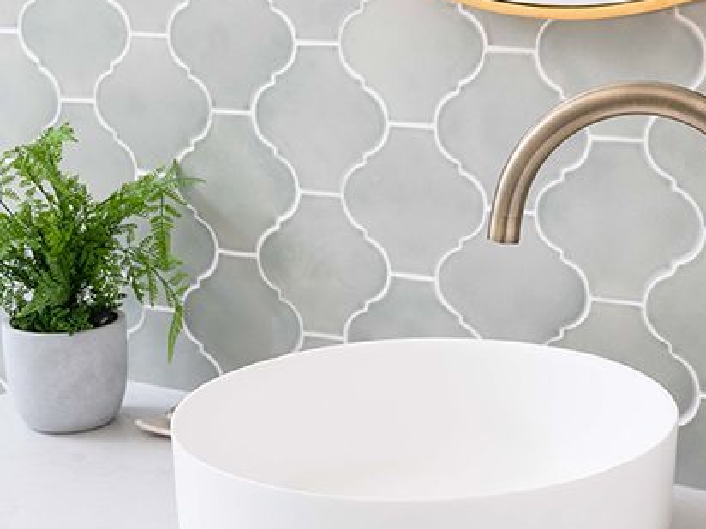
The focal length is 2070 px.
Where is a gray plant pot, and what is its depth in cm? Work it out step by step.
Location: (67, 375)
Edge pixels: (7, 384), (125, 368)
Span in pixels = sqrt((125 - 7)^2 + (384 - 368)^2) = 119 px
Actual span: about 10.2 cm
Distance from the camera = focal length * actual span / span in pixels = 2070 * 10.2 / 119 = 177.4 cm
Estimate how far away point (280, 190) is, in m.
1.818
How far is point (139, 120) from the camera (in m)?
1.881
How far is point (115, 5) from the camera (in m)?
1.867
